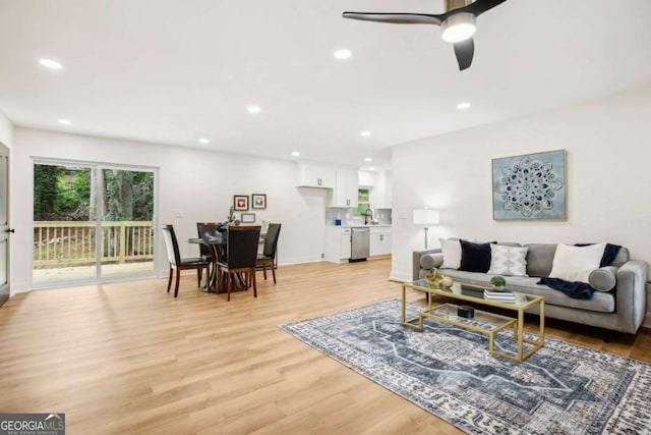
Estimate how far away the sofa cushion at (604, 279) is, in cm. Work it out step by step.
Opposite edges: (588, 278), (616, 278)
Physical span ≈ 25.6 cm
Span in the image = 616 - 588 = 28 px
Focal length ≈ 320 px
Distance from the camera = focal length * physical span / span in the image = 320 * 25.6 / 28 = 292.6 cm
